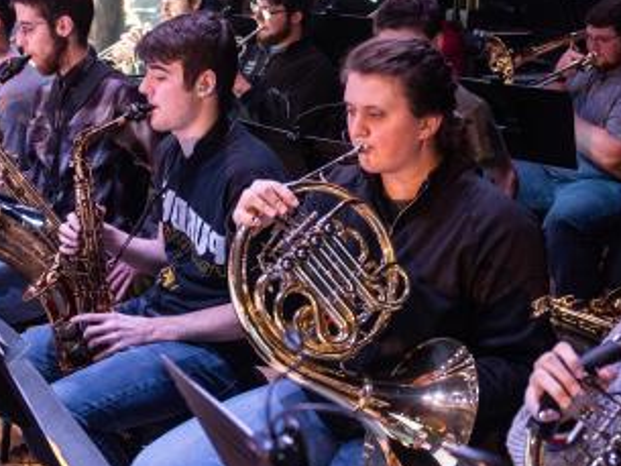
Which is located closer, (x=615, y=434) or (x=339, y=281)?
(x=615, y=434)

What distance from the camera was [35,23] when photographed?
4714 mm

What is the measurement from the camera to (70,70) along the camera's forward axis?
15.3ft

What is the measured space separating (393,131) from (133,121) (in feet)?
4.66

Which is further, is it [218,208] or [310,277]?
[218,208]

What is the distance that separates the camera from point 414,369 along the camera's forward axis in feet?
8.70

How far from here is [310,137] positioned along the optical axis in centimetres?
475

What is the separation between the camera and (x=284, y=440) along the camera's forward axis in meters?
1.58

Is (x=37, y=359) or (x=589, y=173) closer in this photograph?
(x=37, y=359)

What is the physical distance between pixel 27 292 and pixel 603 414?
7.40ft

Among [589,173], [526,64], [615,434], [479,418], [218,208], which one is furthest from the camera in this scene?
[526,64]

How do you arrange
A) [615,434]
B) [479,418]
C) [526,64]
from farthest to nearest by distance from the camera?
[526,64]
[479,418]
[615,434]

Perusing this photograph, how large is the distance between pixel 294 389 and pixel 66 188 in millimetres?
1541

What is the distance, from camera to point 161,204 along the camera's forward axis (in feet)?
12.4

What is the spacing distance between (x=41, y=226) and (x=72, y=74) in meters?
0.77

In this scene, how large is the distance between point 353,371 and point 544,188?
2874 millimetres

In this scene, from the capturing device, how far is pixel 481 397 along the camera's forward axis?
2.57 meters

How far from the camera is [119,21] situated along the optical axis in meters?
9.11

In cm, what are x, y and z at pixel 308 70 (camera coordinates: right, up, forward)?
(-1, 71, 573)

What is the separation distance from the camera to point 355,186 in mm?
3082

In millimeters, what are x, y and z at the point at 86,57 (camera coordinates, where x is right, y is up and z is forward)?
(-787, 617, 4652)

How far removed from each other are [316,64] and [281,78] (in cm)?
16

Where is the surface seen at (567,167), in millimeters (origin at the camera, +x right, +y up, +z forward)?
(934, 237, 4742)
